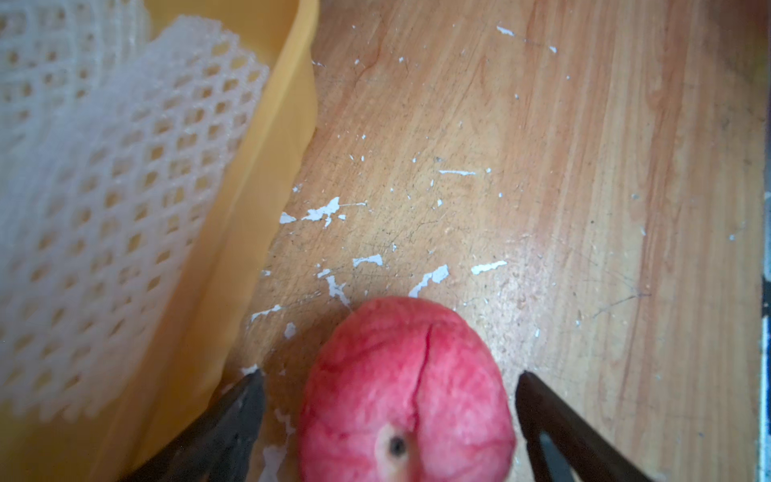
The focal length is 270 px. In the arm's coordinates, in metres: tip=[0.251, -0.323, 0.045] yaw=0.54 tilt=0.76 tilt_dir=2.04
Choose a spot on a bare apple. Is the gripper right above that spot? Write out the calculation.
Bare apple: at (405, 388)
Where the gripper would land: (390, 385)
Gap right in the picture ~ 0.002 m
Gap up in the picture ~ 0.006 m
Picture right, in the arm's axes = (cos(yaw), sin(yaw)) = (cos(0.54), sin(0.54)) = (0.858, 0.514)
Picture up, in the arm's axes = (-sin(yaw), cos(yaw)) = (-0.514, 0.858)
Move = gap right * picture right + gap up * picture up = 0.002 * (0.858, 0.514) + 0.006 * (-0.514, 0.858) = (-0.001, 0.006) m
Goal = tip + move = (0.251, -0.323) + (-0.001, 0.006) = (0.250, -0.317) m
Length of the move = sqrt((-0.001)**2 + 0.006**2) = 0.006 m
Lined up (within 0.02 m)? 0.006 < 0.02, so yes
